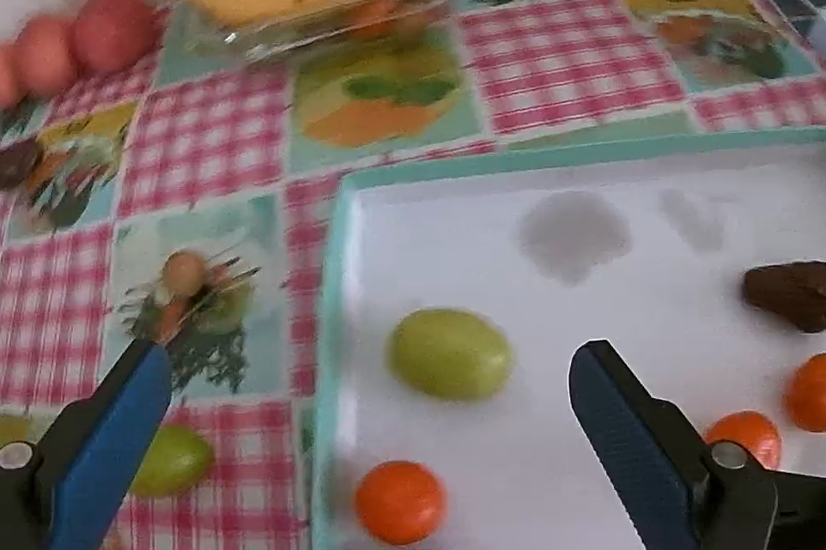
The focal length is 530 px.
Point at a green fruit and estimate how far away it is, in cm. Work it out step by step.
Position in the image: (447, 353)
Edges: (389, 349), (512, 359)
Apparent size = sqrt((512 - 389)^2 + (359 - 349)^2) = 123 px
Real size ≈ 5.0 cm
Distance from the camera = focal length * real size / apparent size = 530 * 5.0 / 123 = 21.5 cm
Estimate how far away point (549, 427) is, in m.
0.204
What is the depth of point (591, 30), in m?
0.319
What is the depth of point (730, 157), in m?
0.233
